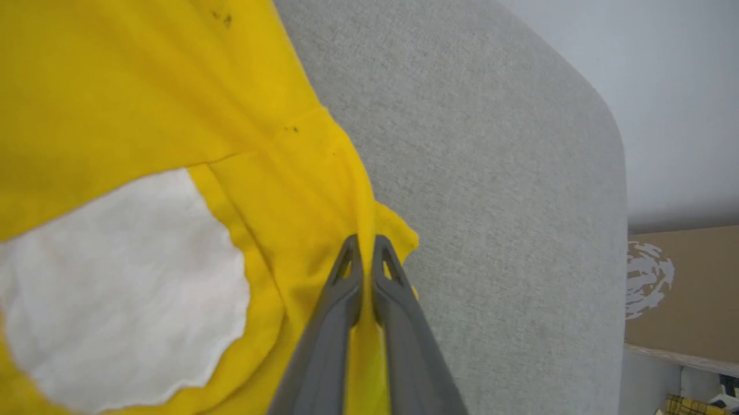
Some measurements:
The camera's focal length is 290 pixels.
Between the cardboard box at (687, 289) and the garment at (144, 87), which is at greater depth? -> The cardboard box sits farther back.
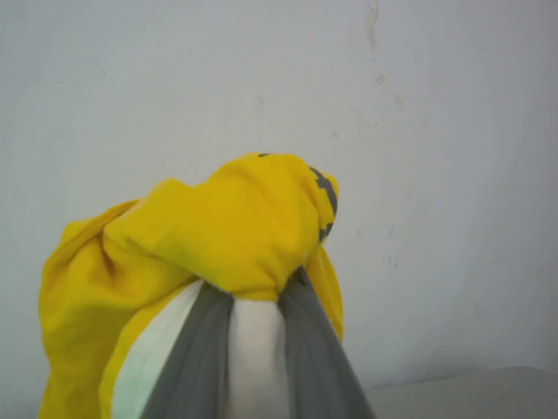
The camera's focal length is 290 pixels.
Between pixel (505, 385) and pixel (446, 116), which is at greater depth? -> Pixel (505, 385) sits farther back.
